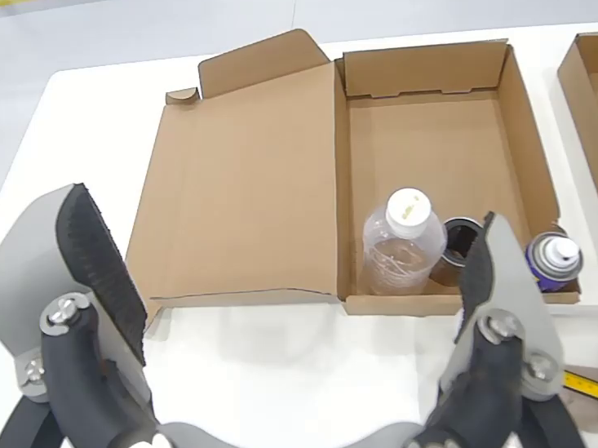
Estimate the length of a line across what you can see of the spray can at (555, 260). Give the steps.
Actual size ≈ 4.6 cm
Endpoints: (543, 232), (566, 284)
Apparent size = √((566 - 543)² + (284 - 232)²) = 57 px
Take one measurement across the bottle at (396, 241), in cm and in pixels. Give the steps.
Actual size ≈ 6.7 cm
Endpoints: (363, 241), (445, 241)
Apparent size = 445 - 363 = 82 px
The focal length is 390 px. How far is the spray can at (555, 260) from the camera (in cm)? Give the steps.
Distance = focal length · actual size / apparent size = 390 · 4.6 / 57 = 31.5 cm
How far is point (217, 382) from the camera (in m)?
0.415
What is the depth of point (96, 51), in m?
1.982
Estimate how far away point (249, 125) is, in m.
0.515
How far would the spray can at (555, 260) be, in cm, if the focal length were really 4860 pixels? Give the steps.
Distance = focal length · actual size / apparent size = 4860 · 4.6 / 57 = 392.2 cm
